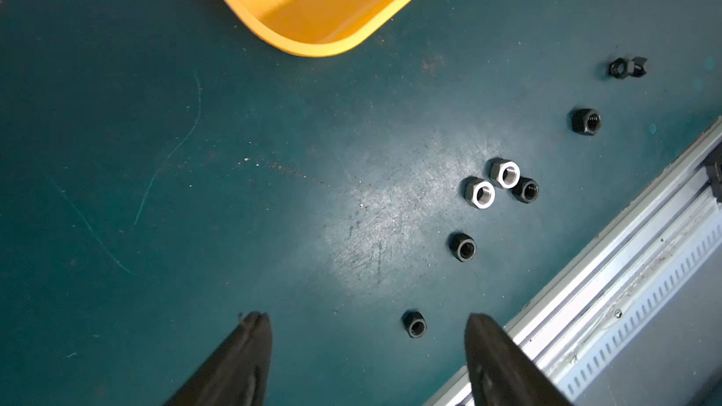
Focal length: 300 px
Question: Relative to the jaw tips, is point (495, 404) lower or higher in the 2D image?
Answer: lower

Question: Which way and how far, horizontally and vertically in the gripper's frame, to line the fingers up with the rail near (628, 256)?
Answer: 312 mm right and 166 mm down

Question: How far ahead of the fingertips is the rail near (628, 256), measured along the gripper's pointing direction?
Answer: about 207 mm

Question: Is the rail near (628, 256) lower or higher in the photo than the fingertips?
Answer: higher

